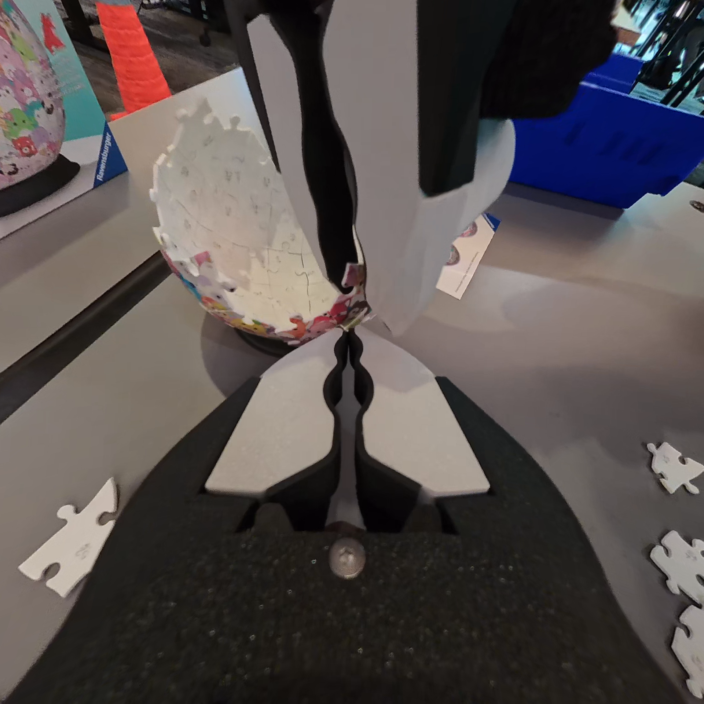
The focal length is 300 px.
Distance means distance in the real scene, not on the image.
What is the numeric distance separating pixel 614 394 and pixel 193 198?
0.312 m

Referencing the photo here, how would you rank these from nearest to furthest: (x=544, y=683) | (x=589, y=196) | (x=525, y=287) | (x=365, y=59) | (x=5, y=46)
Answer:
(x=544, y=683) → (x=365, y=59) → (x=5, y=46) → (x=525, y=287) → (x=589, y=196)

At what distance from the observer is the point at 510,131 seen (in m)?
0.082

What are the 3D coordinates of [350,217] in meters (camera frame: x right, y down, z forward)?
(0.000, -0.050, 0.111)

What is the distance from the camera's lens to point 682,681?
0.453ft

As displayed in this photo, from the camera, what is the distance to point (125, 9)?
1.125m

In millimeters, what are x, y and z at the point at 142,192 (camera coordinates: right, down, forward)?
(-179, -137, 253)

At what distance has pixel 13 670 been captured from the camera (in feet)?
0.353

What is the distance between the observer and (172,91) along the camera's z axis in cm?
169.7

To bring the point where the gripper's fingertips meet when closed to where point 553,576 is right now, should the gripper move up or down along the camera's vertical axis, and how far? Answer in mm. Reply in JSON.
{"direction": "down", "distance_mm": 48}

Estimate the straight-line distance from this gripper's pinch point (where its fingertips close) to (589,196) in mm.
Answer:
428

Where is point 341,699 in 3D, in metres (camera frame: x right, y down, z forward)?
(-0.001, 0.043, 0.036)

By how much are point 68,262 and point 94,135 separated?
0.362 ft

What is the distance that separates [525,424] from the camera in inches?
7.76

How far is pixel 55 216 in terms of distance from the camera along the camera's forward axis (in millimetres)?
223

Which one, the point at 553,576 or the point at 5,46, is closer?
the point at 553,576

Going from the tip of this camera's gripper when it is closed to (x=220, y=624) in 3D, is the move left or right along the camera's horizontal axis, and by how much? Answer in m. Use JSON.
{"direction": "left", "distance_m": 0.017}

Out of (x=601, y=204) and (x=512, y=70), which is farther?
(x=601, y=204)

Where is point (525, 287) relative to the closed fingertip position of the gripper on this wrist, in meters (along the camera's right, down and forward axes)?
(0.161, -0.050, 0.129)

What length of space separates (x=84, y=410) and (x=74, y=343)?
46 millimetres

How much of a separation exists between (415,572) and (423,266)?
0.223 feet

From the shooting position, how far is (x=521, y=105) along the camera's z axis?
0.214 feet

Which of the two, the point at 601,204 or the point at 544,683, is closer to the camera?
the point at 544,683

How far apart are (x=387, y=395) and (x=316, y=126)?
83 millimetres

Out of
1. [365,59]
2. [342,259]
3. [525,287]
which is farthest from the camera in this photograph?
[525,287]

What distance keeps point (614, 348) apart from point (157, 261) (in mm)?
372

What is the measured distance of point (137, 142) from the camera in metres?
0.290
